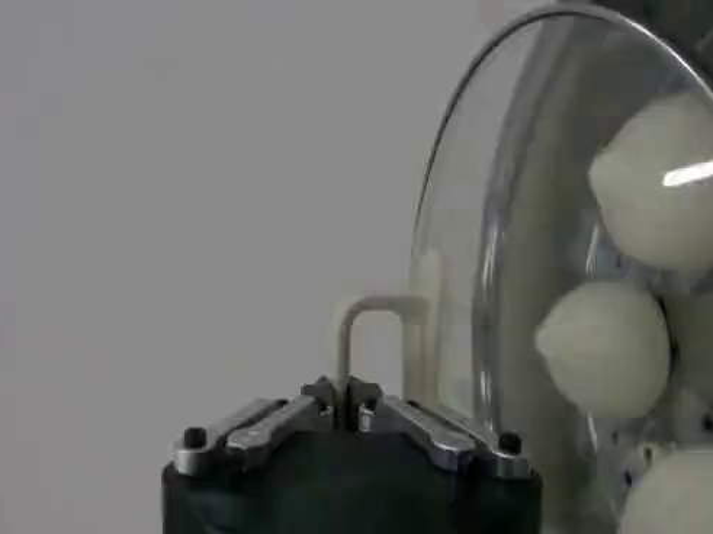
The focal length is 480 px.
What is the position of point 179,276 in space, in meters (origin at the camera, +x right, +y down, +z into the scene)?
(-0.189, 0.010, 0.496)

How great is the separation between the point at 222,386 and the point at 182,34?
1.285ft

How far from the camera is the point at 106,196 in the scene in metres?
0.497

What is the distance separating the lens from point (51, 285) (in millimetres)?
486

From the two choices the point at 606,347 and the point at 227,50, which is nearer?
the point at 606,347

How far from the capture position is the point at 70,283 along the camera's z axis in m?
0.488

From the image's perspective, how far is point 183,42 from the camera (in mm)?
518

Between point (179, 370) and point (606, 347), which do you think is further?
point (179, 370)

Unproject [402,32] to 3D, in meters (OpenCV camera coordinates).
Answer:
(0.050, -0.258, 0.531)

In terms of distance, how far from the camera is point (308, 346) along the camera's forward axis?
500 millimetres

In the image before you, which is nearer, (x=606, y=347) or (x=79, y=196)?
(x=606, y=347)

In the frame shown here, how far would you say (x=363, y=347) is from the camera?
50.4 centimetres

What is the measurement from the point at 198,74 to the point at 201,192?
0.133 meters

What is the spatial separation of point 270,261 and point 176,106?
0.663ft

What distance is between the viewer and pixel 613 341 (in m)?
0.245

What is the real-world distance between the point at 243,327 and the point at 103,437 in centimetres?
18.8

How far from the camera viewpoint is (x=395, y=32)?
531 mm

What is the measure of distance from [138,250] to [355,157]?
0.253 m

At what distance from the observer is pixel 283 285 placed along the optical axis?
50.3cm

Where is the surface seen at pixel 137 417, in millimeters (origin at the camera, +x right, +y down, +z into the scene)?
(-231, 159, 485)
